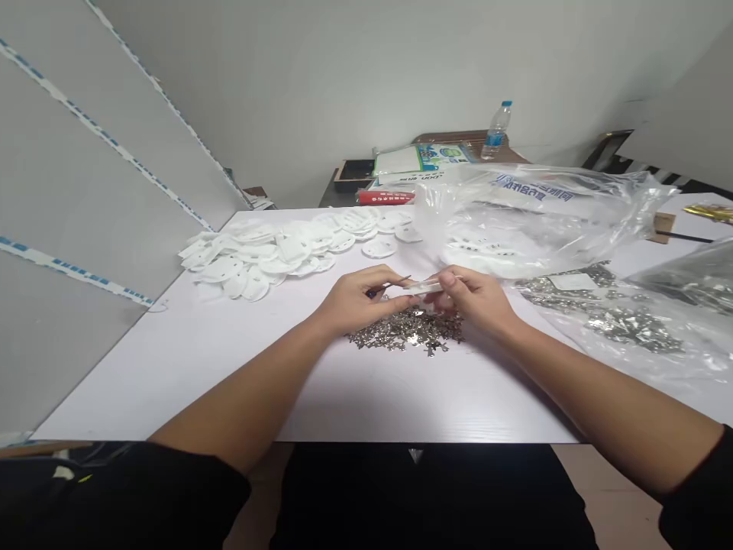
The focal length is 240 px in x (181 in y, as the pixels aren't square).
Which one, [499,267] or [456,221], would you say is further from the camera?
[456,221]

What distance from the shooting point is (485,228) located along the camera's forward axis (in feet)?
1.57

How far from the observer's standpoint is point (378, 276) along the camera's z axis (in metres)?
0.26

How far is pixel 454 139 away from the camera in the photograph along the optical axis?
1.03 meters

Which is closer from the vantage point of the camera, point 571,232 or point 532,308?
point 532,308

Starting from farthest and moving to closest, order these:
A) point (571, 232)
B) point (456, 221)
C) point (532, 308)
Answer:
1. point (456, 221)
2. point (571, 232)
3. point (532, 308)

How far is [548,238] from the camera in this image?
1.404ft

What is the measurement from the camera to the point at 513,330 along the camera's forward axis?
0.786 feet

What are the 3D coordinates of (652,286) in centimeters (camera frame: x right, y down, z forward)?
(43.5, 2.3, 33.9)

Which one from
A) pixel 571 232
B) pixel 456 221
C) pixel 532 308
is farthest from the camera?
pixel 456 221

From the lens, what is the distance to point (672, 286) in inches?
12.68

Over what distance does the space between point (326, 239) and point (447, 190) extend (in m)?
0.24

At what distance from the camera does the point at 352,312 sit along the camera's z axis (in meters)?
0.26

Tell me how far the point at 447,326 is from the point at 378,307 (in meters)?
0.13

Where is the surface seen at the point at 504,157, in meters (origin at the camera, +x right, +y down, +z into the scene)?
(0.572, -0.646, 0.955)

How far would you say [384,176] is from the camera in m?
0.85

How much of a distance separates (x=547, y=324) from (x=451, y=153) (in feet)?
3.20

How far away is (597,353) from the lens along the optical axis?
28.5 cm

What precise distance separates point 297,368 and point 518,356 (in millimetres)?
233

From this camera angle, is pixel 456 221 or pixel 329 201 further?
pixel 329 201

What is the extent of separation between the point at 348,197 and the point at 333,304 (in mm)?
785

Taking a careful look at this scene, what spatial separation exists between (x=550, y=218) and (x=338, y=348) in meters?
0.48

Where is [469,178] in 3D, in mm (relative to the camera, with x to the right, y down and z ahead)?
(191, -238, 433)
